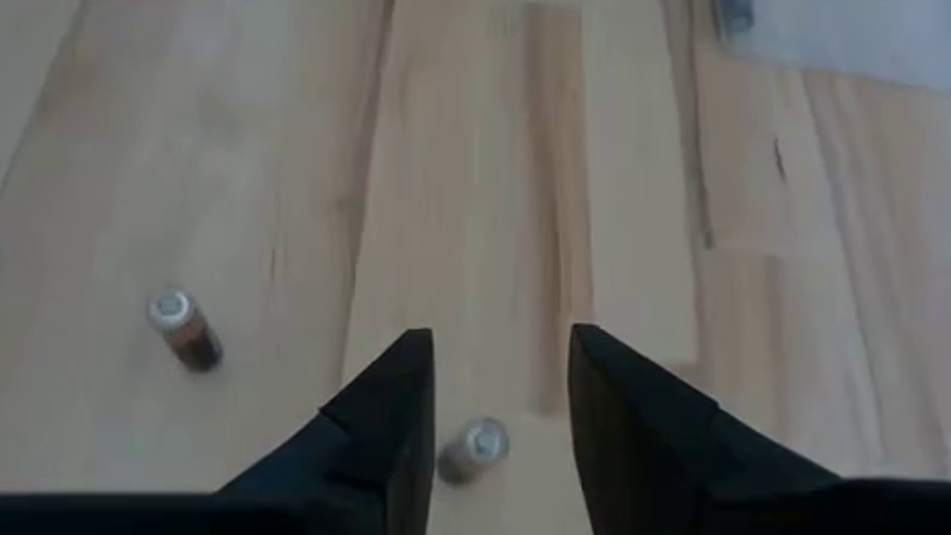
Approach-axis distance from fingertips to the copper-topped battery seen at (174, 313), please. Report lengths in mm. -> 70
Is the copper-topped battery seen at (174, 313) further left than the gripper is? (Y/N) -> Y
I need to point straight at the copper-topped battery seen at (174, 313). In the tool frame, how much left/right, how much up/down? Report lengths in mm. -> 81 to the left / 27 down
